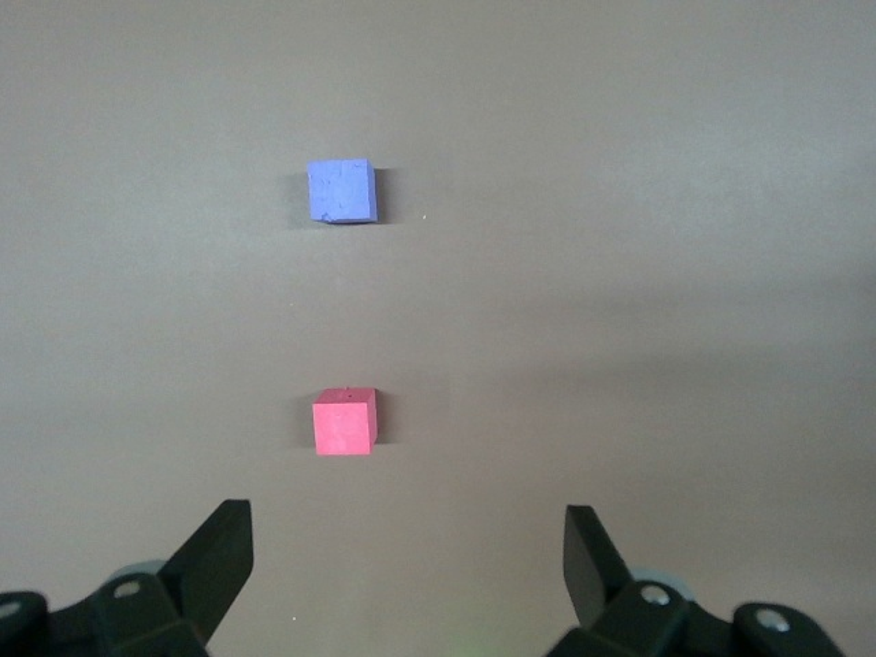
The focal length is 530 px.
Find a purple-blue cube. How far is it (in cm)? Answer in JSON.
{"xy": [341, 188], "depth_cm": 53.3}
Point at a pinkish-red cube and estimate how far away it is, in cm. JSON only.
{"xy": [344, 420], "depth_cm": 57.5}
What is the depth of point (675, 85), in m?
0.57
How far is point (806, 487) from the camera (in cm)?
64.7
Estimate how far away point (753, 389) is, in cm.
62.7
